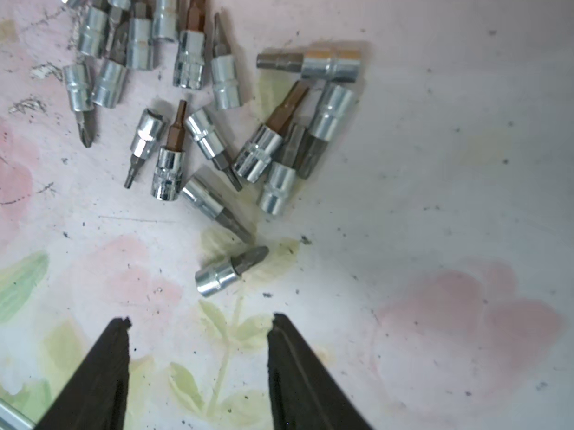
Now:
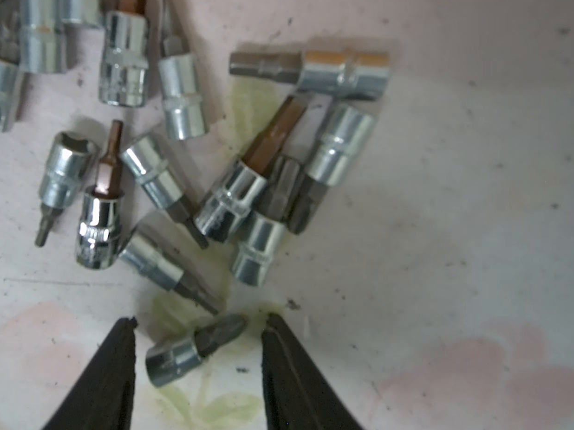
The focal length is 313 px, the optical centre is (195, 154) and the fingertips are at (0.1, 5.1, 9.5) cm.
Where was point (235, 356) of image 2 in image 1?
[262, 283]
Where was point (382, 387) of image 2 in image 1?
[380, 315]
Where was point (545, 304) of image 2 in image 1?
[509, 244]
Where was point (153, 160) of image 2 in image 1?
[205, 125]
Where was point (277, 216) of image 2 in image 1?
[289, 164]
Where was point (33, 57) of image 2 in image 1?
[134, 59]
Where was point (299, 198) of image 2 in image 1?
[305, 152]
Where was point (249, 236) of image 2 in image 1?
[270, 179]
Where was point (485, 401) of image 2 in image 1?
[470, 331]
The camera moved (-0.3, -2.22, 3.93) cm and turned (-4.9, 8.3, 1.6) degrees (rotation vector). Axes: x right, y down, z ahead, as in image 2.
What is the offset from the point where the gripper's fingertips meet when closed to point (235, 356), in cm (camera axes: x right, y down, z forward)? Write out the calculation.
Match in image 1: (262, 283)
Lens distortion: small
Without the rotation = (262, 283) rotated by (4.9, -8.3, -1.6) degrees = (217, 249)
Disparity in y = 249 − 356 = -107 px
Pixels from centre = 249 − 154 = 95 px
Depth = (focal length × move down − pixels from centre × move ahead) ÷ disparity = (313 × (-2.22) − 95 × 3.93) ÷ (-107) = (-694.86 − 373.35) ÷ (-107) = -1068.21 ÷ (-107) = 10.0 cm
Right of the camera ≈ 1.3 cm
Down from the camera ≈ 6.0 cm
Offset = (right, down, depth) − fingertips = (1.3, 6.0, 10.0) − (0.1, 5.1, 9.5) = (1.2, 0.9, 0.5) cm
Between the fingers? maybe
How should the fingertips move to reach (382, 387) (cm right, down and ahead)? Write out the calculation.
Match in image 1: (380, 315)
Lens distortion: small
Without the rotation = (380, 315) rotated by (4.9, -8.3, -1.6) degrees = (321, 269)
Disparity in y = 269 − 387 = -118 px
Pixels from centre = 269 − 154 = 115 px
Depth = (focal length × move down − pixels from centre × move ahead) ÷ disparity = (313 × (-2.22) − 115 × 3.93) ÷ (-118) = (-694.86 − 451.95) ÷ (-118) = -1146.81 ÷ (-118) = 9.7 cm
Right of the camera ≈ 5.8 cm
Down from the camera ≈ 6.8 cm
Offset = (right, down, depth) − fingertips = (5.8, 6.8, 9.7) − (0.1, 5.1, 9.5) = (5.7, 1.7, 0.2) cm
Between the fingers? no
